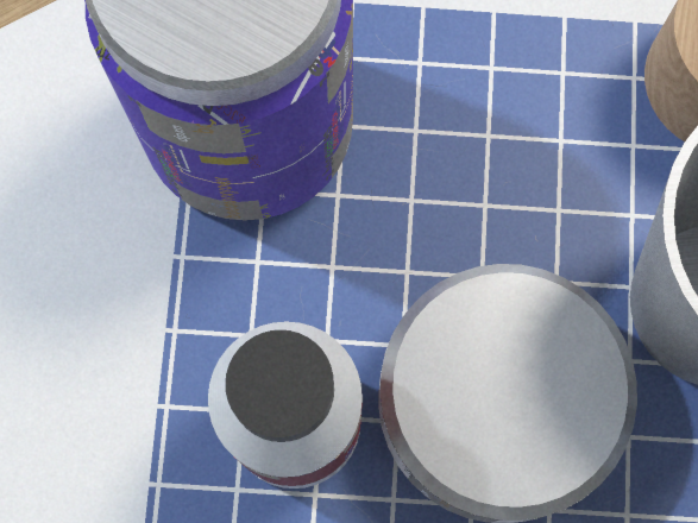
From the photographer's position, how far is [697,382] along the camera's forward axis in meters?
0.429

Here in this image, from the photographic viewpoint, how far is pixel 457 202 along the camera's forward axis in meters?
0.453

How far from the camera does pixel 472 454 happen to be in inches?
15.62

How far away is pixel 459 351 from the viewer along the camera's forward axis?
40.5 centimetres

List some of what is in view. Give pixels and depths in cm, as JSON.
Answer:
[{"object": "bottle", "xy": [287, 403], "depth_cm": 34.1}, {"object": "can", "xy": [507, 394], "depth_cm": 40.1}]

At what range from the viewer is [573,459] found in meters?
0.396

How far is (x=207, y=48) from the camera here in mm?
334

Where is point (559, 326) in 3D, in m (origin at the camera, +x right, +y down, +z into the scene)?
(0.070, 0.021, 0.407)

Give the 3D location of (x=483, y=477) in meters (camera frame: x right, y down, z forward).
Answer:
(0.043, 0.069, 0.395)

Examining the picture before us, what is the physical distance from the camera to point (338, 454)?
0.373m

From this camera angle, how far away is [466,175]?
456 millimetres
